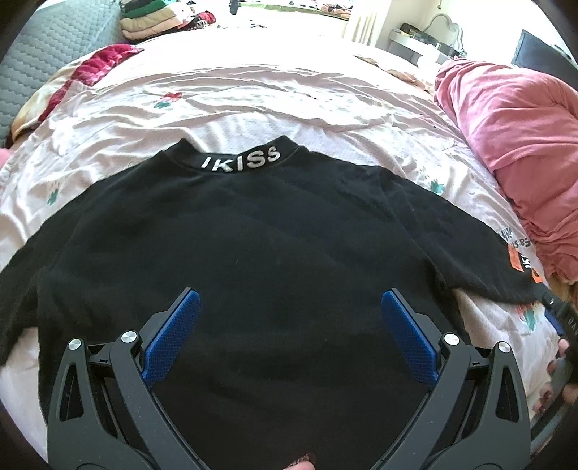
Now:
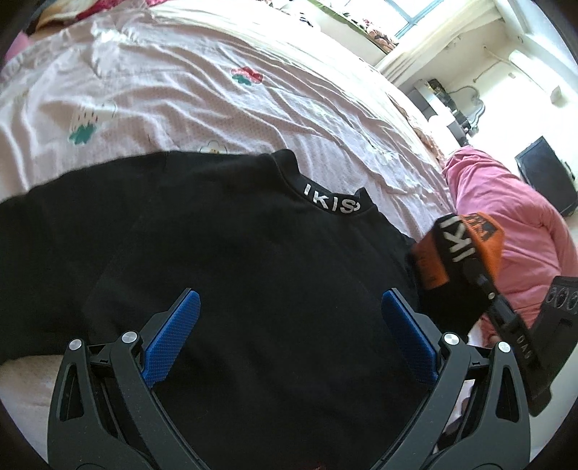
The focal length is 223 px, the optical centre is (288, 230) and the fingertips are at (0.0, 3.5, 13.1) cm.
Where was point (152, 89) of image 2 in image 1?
[90, 148]
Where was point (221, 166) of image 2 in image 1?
[125, 176]
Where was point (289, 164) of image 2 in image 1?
[183, 149]
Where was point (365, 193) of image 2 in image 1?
[285, 140]
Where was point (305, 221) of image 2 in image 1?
[202, 189]
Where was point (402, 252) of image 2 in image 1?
[361, 184]
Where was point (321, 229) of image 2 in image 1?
[223, 191]
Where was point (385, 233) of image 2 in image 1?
[326, 170]
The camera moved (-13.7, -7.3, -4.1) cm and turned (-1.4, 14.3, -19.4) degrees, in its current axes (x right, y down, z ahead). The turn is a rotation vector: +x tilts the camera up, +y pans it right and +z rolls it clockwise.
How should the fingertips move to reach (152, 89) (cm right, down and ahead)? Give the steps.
Match in image 1: (90, 148)
Lens distortion: too large to triangulate
Depth by eye ≈ 18.9 cm
Right of the camera ≈ -16.2 cm
Down from the camera ≈ -16.8 cm
From the fingertips = (right, down, depth) - fingertips = (-16.2, -16.8, 18.9) - (0.0, 3.5, 13.1) = (-16.2, -20.3, 5.8) cm
Between the fingers? no
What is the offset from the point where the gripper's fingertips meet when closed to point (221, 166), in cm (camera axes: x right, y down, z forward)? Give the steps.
Match in image 1: (125, 176)
Lens distortion: too large to triangulate
Depth by eye ≈ 19.0 cm
Right of the camera ≈ -6.1 cm
Down from the camera ≈ -5.8 cm
From the fingertips = (right, down, depth) - fingertips = (-6.1, -5.8, 19.0) - (0.0, 3.5, 13.1) = (-6.1, -9.3, 5.9) cm
Between the fingers? no
